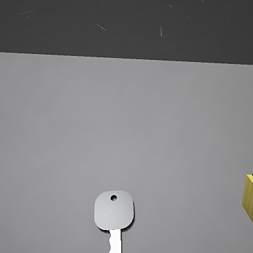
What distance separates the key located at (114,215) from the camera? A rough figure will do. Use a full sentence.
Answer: Relative to the camera, the key located at (114,215) sits at a depth of 0.16 metres.
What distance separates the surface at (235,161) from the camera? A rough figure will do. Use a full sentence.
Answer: Relative to the camera, the surface at (235,161) sits at a depth of 0.17 metres.
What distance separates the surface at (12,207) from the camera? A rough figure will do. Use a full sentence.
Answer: Relative to the camera, the surface at (12,207) sits at a depth of 0.17 metres.
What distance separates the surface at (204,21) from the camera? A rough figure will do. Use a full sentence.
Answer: Relative to the camera, the surface at (204,21) sits at a depth of 0.28 metres.
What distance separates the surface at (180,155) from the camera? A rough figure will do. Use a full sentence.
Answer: Relative to the camera, the surface at (180,155) sits at a depth of 0.18 metres.
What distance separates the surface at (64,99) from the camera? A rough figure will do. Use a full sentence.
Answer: Relative to the camera, the surface at (64,99) sits at a depth of 0.22 metres.
